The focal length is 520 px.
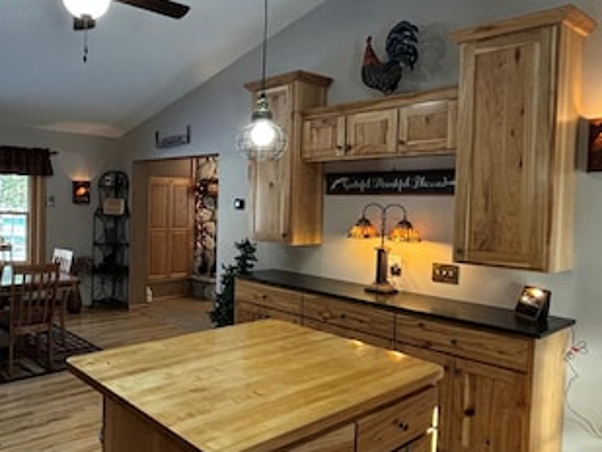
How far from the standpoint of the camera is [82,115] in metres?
6.11

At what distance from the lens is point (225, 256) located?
5643 mm

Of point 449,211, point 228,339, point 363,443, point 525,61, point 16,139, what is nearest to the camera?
point 363,443

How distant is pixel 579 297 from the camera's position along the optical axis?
3.48 metres

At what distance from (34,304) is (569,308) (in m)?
3.94

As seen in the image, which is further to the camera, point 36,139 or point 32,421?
point 36,139

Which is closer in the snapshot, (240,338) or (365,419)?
(365,419)

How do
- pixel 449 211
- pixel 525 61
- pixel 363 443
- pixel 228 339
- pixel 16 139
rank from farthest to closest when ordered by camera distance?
1. pixel 16 139
2. pixel 449 211
3. pixel 525 61
4. pixel 228 339
5. pixel 363 443

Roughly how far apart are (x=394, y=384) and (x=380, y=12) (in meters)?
3.26

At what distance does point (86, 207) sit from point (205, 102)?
7.78 feet

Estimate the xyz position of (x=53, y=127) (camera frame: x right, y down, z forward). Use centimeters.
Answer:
(-323, -129, 626)

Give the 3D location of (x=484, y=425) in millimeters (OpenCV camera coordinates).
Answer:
(960, 1116, 3259)

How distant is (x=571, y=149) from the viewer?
338 cm

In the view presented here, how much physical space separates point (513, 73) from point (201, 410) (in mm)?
2674

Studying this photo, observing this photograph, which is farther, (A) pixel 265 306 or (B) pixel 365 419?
(A) pixel 265 306

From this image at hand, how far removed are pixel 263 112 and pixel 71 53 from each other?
3.17m

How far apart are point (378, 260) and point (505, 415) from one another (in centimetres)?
132

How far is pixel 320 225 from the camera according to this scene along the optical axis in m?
4.61

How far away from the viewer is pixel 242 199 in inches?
216

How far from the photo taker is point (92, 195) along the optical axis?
22.3 ft

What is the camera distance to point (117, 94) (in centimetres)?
576

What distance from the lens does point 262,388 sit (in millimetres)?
1752

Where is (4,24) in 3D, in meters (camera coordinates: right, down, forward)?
(-2.52, -1.73, 4.00)
